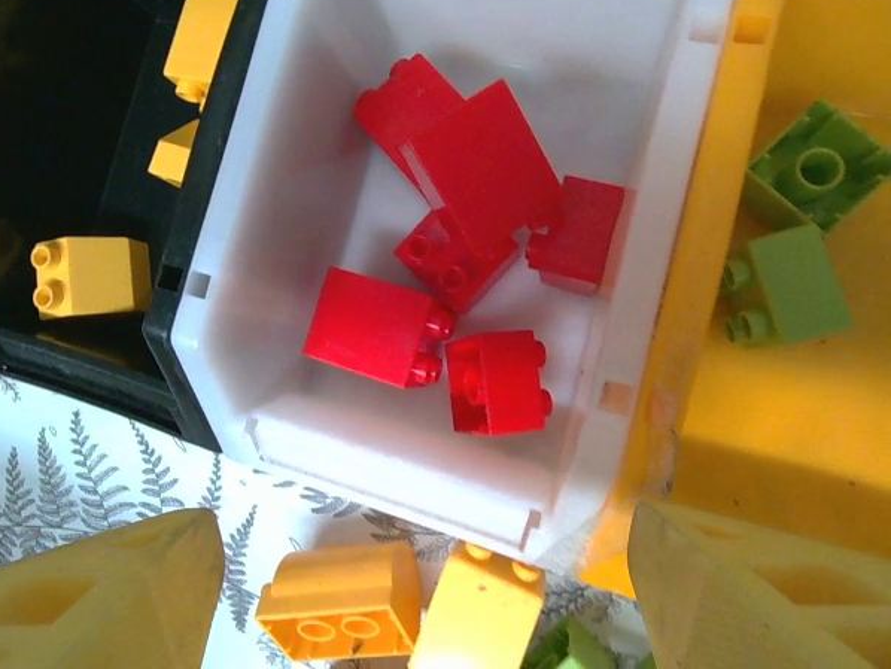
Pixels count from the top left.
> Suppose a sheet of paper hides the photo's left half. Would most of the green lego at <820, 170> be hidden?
no
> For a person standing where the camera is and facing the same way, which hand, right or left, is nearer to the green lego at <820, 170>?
right
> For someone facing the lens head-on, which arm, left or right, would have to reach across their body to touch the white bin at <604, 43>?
right
